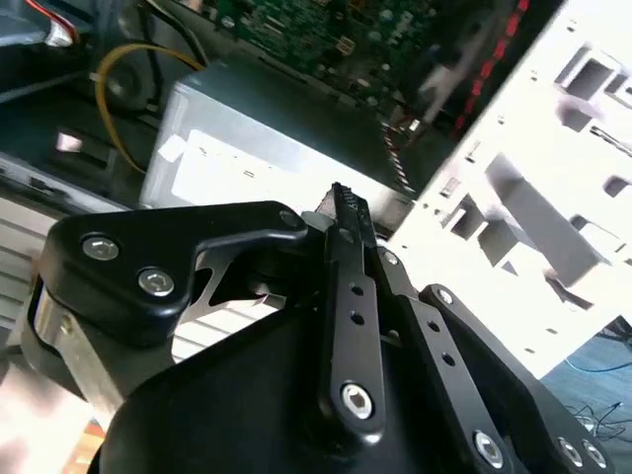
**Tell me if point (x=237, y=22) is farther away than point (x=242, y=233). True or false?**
true

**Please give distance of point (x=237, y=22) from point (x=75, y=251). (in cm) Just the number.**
28.8

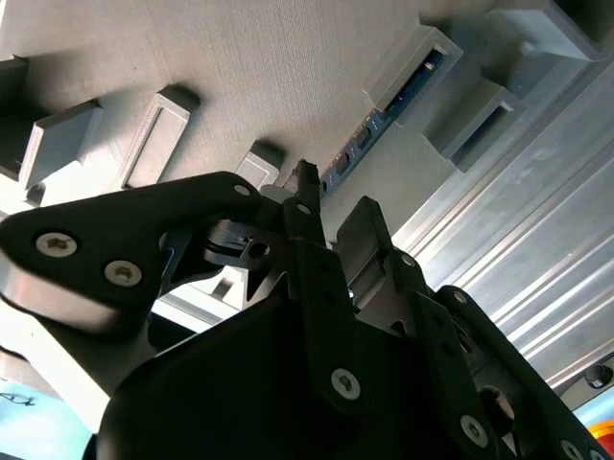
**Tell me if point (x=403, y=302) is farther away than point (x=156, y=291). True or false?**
true

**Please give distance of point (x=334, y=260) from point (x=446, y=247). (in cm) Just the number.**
13.9

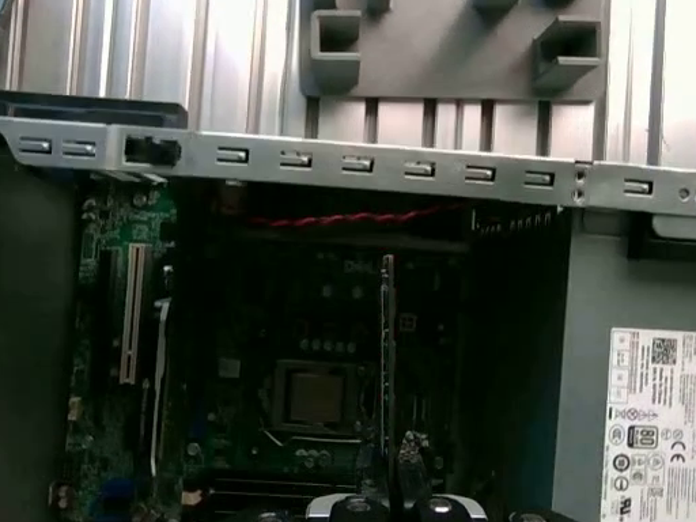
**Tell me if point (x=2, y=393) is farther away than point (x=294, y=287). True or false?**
false

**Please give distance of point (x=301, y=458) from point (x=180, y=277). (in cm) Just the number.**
14.5

